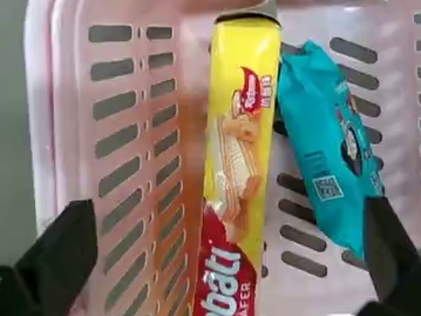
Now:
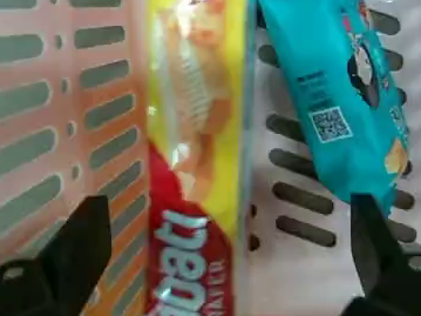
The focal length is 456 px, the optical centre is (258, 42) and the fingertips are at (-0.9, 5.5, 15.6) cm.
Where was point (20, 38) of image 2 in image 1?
[129, 128]
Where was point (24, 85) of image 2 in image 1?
[129, 159]
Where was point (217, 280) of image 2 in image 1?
[245, 296]
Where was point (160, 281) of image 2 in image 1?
[207, 295]
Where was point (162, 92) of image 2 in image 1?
[216, 169]
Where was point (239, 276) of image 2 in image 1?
[257, 295]
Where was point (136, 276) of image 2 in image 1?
[178, 292]
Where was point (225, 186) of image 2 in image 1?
[254, 234]
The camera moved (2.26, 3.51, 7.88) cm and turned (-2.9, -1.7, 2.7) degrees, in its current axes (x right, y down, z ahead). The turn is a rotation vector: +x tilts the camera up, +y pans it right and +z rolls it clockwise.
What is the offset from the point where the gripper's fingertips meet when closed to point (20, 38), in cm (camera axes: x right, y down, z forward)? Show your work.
In image 1: (129, 128)
Lens distortion: small
Corrected for the turn = (129, 128) rotated by (2.9, 1.7, -2.7) degrees = (148, 109)
Shift in x = 148 − 20 = 128 px
Pixels from centre = 148 − 258 = -110 px
Depth = (focal length × move right − pixels from centre × move ahead) ÷ shift = (456 × 2.26 − (-110) × 7.88) ÷ 128 = (1030.56 − (-866.8)) ÷ 128 = 1897.36 ÷ 128 = 14.8 cm
Right of the camera = (x − centre x) × depth ÷ focal length = (20 − 258) × 14.8 ÷ 456 = -7.7 cm
Down from the camera = (y − centre y) × depth ÷ focal length = (38 − 42) × 14.8 ÷ 456 = -0.1 cm
Offset = (right, down, depth) − fingertips = (-7.7, -0.1, 14.8) − (-0.9, 5.5, 15.6) = (-6.8, -5.6, -0.8) cm
Between the fingers? no
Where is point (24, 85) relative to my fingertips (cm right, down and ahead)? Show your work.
In image 1: (129, 159)
Lens distortion: small
Corrected for the turn = (129, 159) rotated by (2.9, 1.7, -2.7) degrees = (150, 139)
Shift in x = 150 − 24 = 126 px
Pixels from centre = 150 − 258 = -108 px
Depth = (focal length × move right − pixels from centre × move ahead) ÷ shift = (456 × 2.26 − (-108) × 7.88) ÷ 126 = (1030.56 − (-851.04)) ÷ 126 = 1881.6 ÷ 126 = 14.9 cm
Right of the camera = (x − centre x) × depth ÷ focal length = (24 − 258) × 14.9 ÷ 456 = -7.6 cm
Down from the camera = (y − centre y) × depth ÷ focal length = (85 − 42) × 14.9 ÷ 456 = 1.4 cm
Offset = (right, down, depth) − fingertips = (-7.6, 1.4, 14.9) − (-0.9, 5.5, 15.6) = (-6.7, -4.1, -0.7) cm
Between the fingers? no
